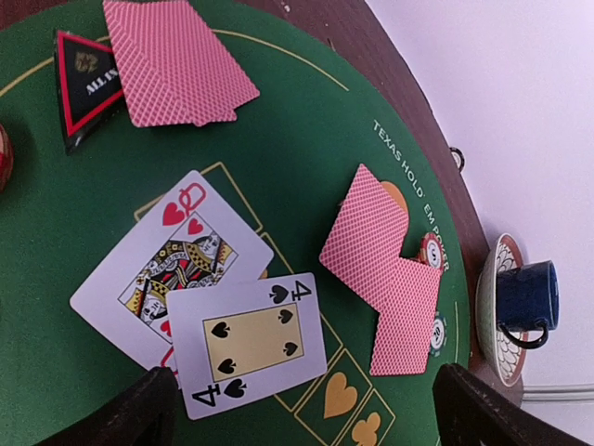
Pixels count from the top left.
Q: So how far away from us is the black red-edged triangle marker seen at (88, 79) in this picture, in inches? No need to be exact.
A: 4 in
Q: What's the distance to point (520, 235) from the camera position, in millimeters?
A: 398 mm
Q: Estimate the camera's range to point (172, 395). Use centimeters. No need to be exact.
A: 9 cm
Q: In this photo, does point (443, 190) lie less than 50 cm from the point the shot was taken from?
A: yes
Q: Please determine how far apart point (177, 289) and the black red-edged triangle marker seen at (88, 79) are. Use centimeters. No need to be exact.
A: 11 cm
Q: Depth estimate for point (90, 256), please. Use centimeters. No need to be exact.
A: 11 cm
